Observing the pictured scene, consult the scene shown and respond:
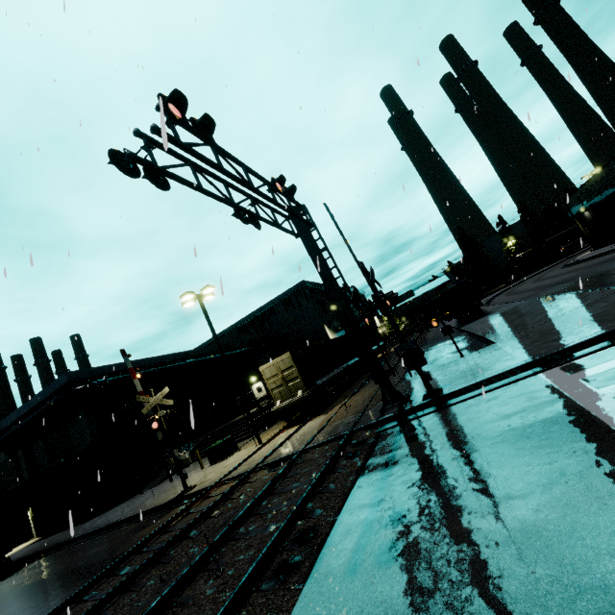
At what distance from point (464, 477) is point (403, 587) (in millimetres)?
2284

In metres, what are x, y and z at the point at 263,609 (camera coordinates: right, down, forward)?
(-0.62, 4.29, 4.36)

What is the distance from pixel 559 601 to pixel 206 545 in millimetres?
7857

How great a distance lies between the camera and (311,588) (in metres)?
4.43

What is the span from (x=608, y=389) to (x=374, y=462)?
5073 mm

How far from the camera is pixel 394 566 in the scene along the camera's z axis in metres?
4.07

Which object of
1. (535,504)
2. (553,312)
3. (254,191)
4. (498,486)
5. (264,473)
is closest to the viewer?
(535,504)

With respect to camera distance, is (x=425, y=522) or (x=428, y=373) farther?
(x=428, y=373)

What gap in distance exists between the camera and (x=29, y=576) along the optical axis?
1466 cm

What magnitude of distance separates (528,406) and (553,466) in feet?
8.35

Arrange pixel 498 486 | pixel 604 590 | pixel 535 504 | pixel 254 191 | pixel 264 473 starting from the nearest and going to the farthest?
pixel 604 590, pixel 535 504, pixel 498 486, pixel 254 191, pixel 264 473

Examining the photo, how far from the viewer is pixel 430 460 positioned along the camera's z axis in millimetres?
6480

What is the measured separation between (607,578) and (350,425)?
9.37 meters

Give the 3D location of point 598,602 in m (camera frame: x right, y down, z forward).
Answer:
(2.44, 2.48, 2.58)

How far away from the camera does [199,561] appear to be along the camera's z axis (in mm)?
6449

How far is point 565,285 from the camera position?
2323 cm

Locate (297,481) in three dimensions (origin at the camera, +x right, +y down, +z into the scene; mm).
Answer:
(-291, 5038, 8883)

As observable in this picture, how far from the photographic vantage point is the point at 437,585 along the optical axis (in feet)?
11.4

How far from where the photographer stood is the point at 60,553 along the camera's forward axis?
1636 cm

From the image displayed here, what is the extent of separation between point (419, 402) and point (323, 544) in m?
5.95

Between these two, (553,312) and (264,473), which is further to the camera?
(553,312)

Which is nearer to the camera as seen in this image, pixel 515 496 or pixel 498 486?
pixel 515 496

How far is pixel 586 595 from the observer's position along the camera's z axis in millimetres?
2676
